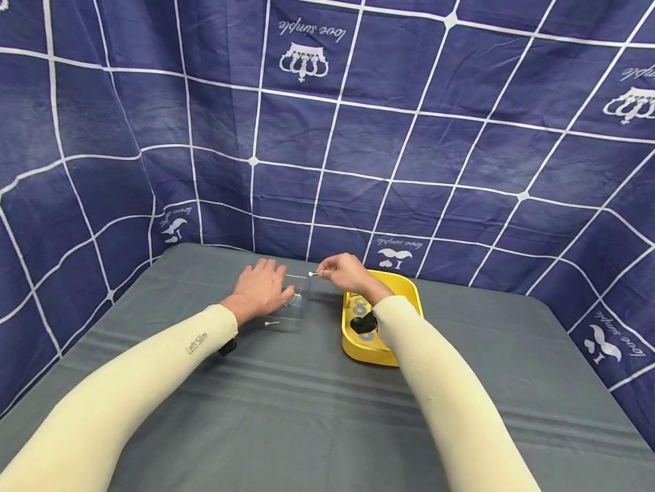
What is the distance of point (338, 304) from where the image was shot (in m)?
0.689

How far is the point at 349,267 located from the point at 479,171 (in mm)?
386

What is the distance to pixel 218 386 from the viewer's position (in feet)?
1.706

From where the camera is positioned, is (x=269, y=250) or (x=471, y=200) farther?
(x=269, y=250)

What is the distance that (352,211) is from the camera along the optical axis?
0.748 meters

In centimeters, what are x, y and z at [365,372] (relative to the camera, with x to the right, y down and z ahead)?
(6.9, 25.8, 57.5)

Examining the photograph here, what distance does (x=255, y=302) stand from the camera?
0.524 m

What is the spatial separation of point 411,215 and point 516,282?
1.153 ft

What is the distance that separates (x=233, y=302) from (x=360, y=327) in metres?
0.214

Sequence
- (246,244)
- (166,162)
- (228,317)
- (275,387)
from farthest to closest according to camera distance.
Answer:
(246,244), (166,162), (275,387), (228,317)

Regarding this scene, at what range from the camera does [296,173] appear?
2.280 feet

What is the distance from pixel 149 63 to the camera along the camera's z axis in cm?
56.6

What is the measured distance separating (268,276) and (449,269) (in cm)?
51.0

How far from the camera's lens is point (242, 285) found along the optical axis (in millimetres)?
548

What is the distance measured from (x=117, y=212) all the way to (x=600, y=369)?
100.9cm

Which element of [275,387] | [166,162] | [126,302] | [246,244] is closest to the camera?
[275,387]

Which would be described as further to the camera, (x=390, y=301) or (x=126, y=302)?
(x=126, y=302)

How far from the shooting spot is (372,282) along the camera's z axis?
54.6 cm

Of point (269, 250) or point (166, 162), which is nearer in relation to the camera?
point (166, 162)

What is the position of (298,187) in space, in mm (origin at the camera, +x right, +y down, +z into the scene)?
(-66, -149, 720)

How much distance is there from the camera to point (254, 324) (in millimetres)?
644

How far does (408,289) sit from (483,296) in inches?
10.75

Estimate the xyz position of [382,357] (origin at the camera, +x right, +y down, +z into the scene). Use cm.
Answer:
(10.2, 23.3, 58.8)
